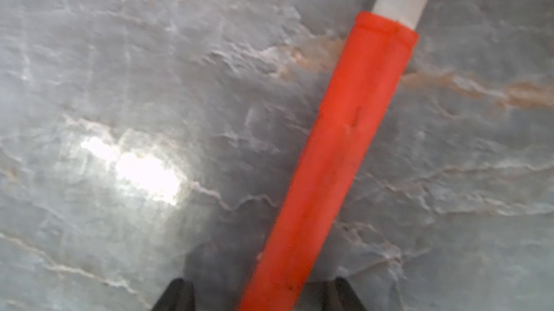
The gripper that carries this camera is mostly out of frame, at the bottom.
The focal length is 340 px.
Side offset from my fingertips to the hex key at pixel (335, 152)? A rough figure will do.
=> 2 cm right or so.
